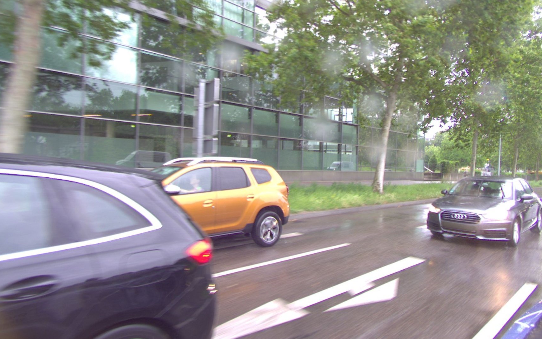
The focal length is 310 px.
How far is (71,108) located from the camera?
15377 mm

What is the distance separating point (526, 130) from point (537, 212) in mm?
35240

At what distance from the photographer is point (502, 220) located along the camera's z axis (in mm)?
6194

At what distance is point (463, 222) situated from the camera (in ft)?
21.6

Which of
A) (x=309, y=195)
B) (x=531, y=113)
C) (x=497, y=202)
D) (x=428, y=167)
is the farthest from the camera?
(x=428, y=167)

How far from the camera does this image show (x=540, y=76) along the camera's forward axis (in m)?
23.6

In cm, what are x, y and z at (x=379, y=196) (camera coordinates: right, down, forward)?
(470, 113, 1356)

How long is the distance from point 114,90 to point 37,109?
4.83 meters

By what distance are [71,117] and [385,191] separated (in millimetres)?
16212

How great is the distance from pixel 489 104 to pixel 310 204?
18.4m

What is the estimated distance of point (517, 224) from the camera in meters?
6.53

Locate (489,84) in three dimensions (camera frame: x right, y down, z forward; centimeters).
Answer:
(1775, -662, 2534)

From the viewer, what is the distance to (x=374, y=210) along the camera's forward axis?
38.1 feet

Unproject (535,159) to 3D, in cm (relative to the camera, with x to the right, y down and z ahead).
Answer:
(4199, -151, 4974)

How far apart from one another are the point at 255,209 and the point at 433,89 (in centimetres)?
1677

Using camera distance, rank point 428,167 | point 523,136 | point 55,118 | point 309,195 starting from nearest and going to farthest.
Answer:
1. point 309,195
2. point 55,118
3. point 523,136
4. point 428,167

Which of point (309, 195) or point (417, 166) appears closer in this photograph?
point (309, 195)

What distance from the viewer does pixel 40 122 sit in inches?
574

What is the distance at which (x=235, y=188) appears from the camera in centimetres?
576

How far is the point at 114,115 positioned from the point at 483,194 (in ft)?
54.1

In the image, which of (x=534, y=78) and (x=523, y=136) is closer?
(x=534, y=78)

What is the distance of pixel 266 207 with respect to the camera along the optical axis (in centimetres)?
624

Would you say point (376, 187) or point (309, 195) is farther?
point (376, 187)
